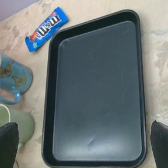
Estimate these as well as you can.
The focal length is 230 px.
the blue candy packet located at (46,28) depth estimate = 62.9 centimeters.
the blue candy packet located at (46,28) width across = 4.7 centimeters.
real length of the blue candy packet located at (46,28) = 14.2 centimeters.
